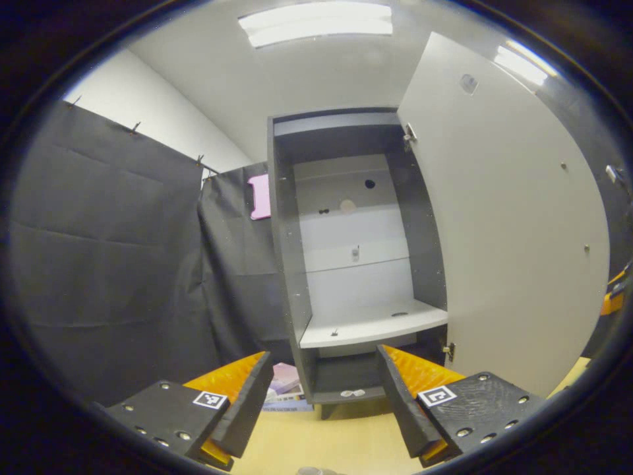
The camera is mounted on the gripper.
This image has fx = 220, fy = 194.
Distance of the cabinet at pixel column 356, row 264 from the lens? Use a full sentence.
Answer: The cabinet at pixel column 356, row 264 is at a depth of 701 mm.
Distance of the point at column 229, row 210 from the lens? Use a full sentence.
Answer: The point at column 229, row 210 is at a depth of 1064 mm.
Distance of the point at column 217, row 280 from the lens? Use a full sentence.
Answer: The point at column 217, row 280 is at a depth of 967 mm.
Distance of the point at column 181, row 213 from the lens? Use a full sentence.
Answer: The point at column 181, row 213 is at a depth of 1042 mm.
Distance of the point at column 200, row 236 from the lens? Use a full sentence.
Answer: The point at column 200, row 236 is at a depth of 1024 mm.
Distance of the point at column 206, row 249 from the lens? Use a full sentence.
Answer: The point at column 206, row 249 is at a depth of 1028 mm.
